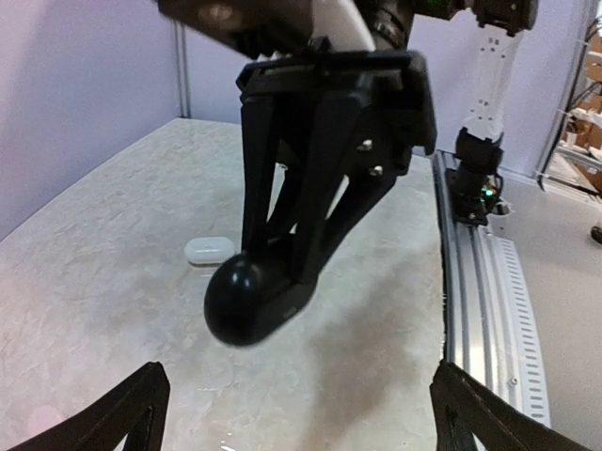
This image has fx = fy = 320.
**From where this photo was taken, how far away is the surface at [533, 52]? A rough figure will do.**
525 mm

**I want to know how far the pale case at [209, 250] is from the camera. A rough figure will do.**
400 mm

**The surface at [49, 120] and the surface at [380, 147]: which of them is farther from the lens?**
the surface at [49, 120]

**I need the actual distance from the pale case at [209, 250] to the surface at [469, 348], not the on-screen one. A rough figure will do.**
343 mm

